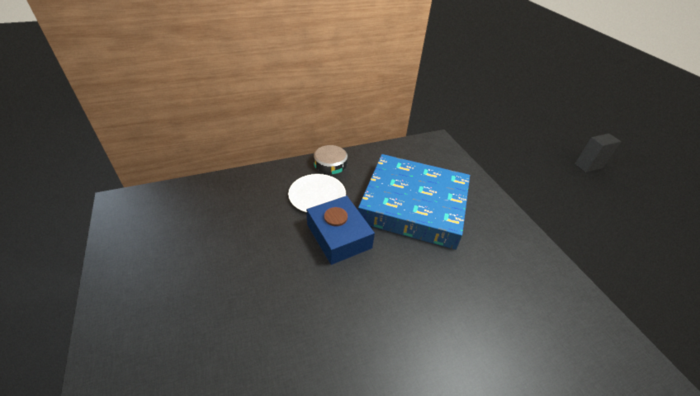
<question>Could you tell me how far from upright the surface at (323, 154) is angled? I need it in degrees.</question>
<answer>90 deg.</answer>
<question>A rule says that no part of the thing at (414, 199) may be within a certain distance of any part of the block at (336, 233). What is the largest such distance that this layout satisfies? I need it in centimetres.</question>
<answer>0.5 cm.</answer>
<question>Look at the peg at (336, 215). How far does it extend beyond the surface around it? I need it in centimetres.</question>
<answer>0.6 cm.</answer>
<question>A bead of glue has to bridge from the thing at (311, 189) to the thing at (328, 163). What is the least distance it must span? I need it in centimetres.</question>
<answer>1.0 cm.</answer>
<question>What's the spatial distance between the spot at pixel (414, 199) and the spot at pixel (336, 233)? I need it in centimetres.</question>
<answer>19.9 cm.</answer>
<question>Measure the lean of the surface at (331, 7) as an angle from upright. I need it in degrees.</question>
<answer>0 deg.</answer>
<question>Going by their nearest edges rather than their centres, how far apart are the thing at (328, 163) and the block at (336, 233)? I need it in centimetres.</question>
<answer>12.5 cm.</answer>
